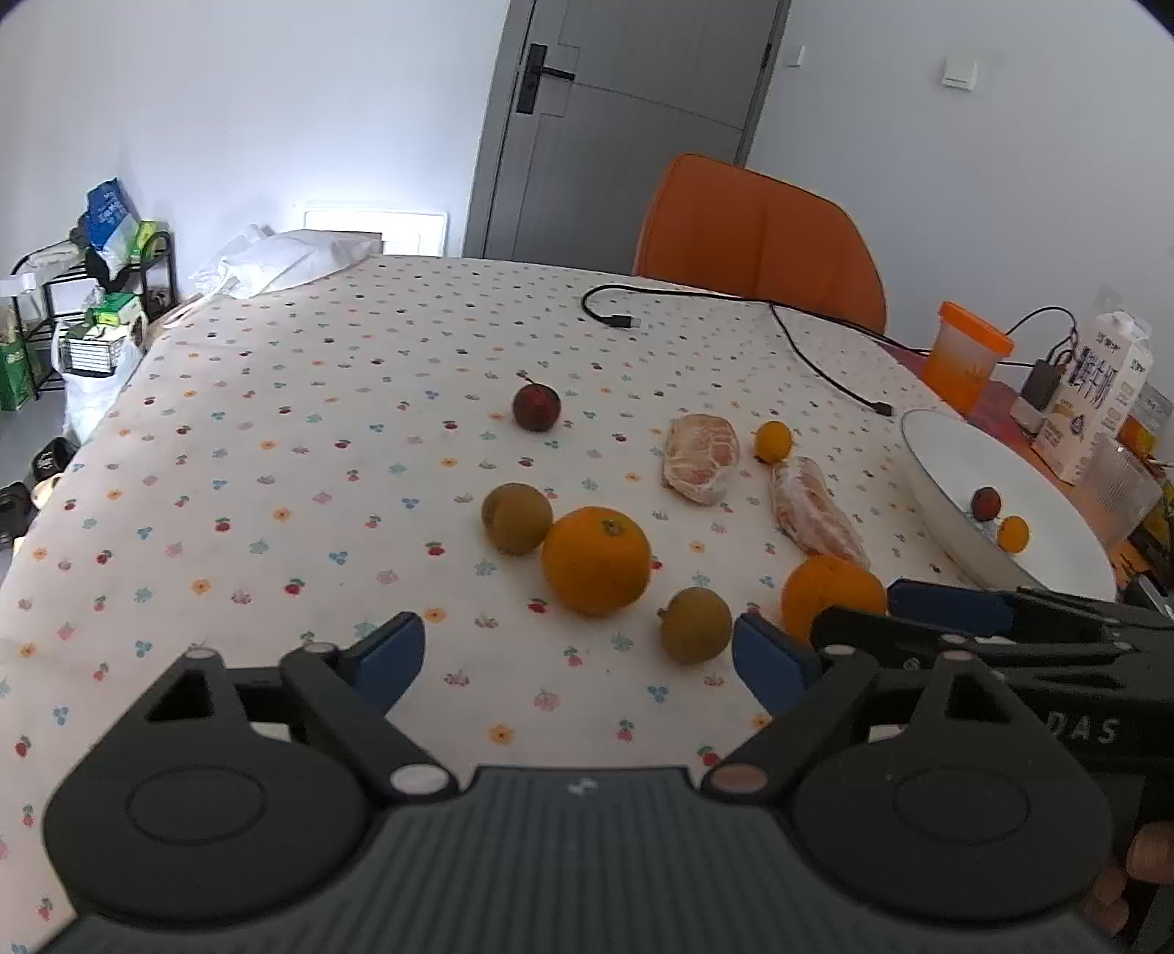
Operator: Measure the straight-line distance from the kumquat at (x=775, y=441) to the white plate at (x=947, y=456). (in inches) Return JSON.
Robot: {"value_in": 6.9}
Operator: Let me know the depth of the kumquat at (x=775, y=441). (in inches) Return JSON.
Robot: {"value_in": 11.8}
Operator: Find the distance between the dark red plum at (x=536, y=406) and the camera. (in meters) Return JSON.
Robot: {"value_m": 0.274}
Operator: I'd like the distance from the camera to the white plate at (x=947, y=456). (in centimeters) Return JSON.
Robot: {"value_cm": 34.9}
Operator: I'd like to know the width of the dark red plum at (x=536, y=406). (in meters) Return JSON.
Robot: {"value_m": 0.025}
